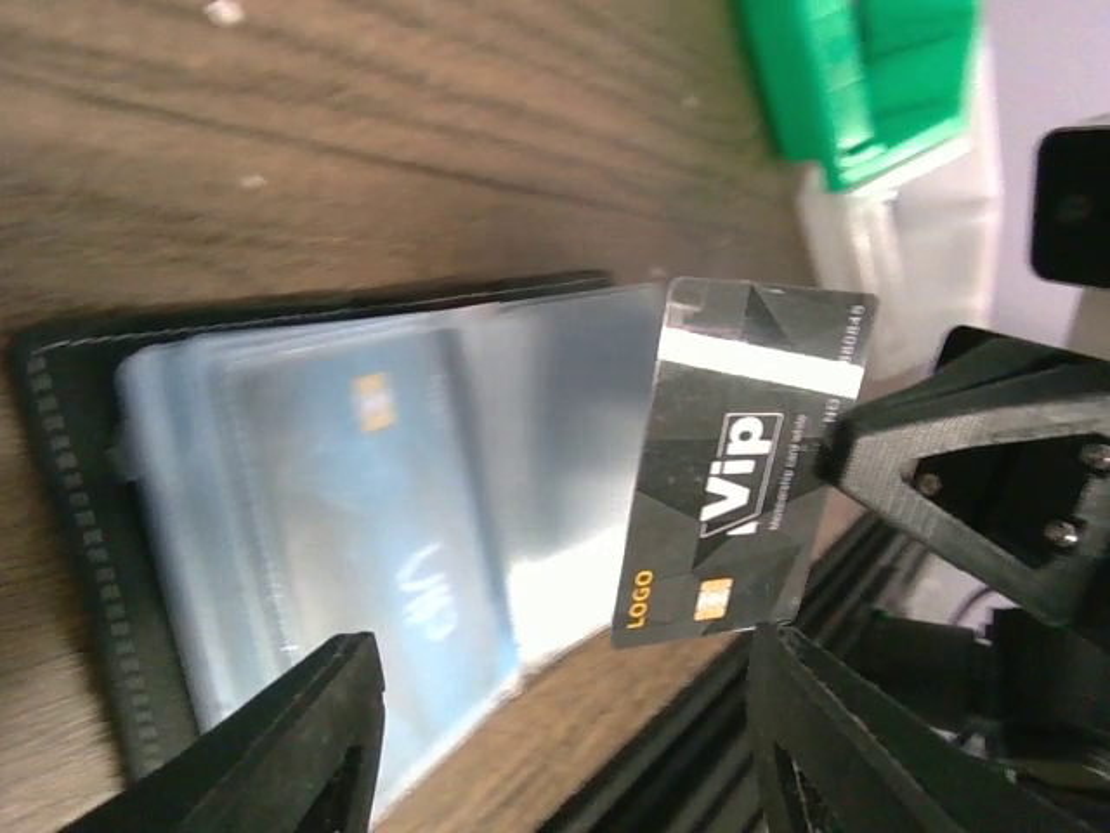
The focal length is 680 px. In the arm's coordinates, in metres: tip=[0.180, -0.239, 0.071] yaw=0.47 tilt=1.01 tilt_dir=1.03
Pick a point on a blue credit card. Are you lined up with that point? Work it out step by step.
Blue credit card: pixel (373, 538)
Going straight down, the gripper lands at: (346, 617)
Error right in the image ~ 0.006 m
Error up in the image ~ 0.014 m
Image right, in the arm's axes = (cos(yaw), sin(yaw)) = (cos(0.47), sin(0.47)) = (0.892, 0.453)
Image up, in the arm's axes = (-sin(yaw), cos(yaw)) = (-0.453, 0.892)
Move = error right * image right + error up * image up = 0.006 * (0.892, 0.453) + 0.014 * (-0.453, 0.892) = (-0.001, 0.015) m
Goal = tip + move = (0.180, -0.239) + (-0.001, 0.015) = (0.179, -0.224) m
Distance to move = sqrt((-0.001)**2 + 0.015**2) = 0.015 m
Lined up (within 0.02 m)? 0.015 < 0.02, so yes
